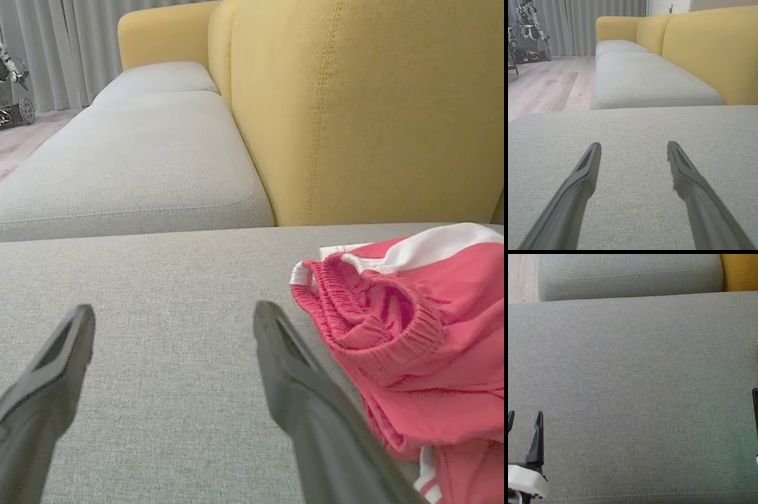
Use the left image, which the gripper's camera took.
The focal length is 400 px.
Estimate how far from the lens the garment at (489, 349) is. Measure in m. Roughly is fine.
Maybe 0.22 m.

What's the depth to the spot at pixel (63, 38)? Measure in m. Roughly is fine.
The camera is 3.24 m from the spot at pixel (63, 38).

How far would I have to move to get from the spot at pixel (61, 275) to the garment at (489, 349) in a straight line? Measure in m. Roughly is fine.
Around 0.35 m.

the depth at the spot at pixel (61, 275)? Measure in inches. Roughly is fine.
The camera is 15 in from the spot at pixel (61, 275).

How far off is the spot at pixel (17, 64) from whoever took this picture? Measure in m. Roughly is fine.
I'd say 3.00 m.

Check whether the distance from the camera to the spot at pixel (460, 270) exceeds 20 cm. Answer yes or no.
yes

